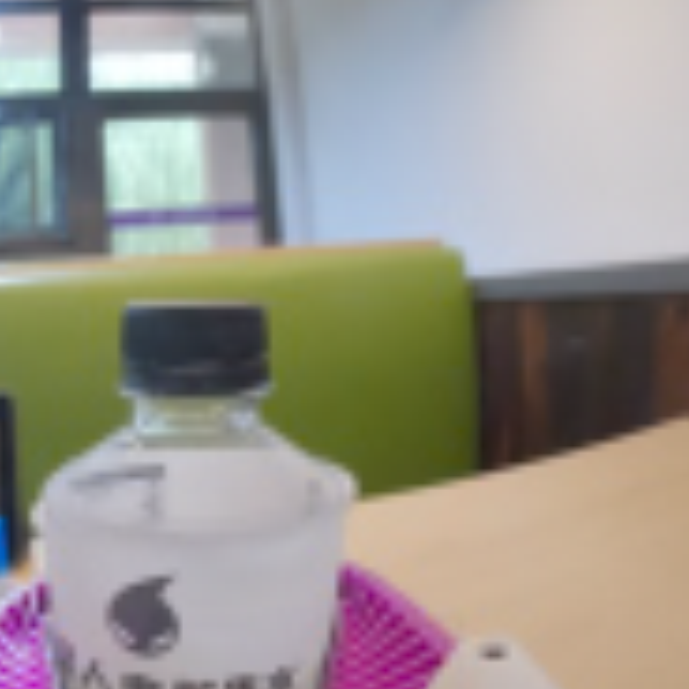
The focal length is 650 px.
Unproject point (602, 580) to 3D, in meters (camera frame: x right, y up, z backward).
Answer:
(0.200, -0.172, -0.435)

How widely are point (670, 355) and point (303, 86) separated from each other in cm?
242.1

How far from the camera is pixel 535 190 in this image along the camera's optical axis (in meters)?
1.515

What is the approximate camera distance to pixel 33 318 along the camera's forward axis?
1044 millimetres

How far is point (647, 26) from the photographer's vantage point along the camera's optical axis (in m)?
1.072

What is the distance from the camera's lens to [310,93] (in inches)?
111.30

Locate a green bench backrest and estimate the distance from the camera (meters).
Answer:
(363, 340), 1.274 meters

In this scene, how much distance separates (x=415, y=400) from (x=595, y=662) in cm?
99.7

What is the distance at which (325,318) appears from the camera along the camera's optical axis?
1243 millimetres

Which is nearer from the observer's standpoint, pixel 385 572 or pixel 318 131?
pixel 385 572

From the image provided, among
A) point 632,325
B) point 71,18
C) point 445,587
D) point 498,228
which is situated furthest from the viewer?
point 71,18

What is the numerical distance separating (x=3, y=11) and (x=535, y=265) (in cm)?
271.1

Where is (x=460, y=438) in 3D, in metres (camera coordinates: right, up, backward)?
(0.251, -0.196, -1.366)

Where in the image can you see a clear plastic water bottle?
(198, 595)

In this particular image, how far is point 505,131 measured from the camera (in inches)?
62.64

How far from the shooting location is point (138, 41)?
2.906 meters

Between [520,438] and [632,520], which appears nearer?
[632,520]

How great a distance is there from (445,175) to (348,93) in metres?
0.782

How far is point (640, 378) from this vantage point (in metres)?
0.953
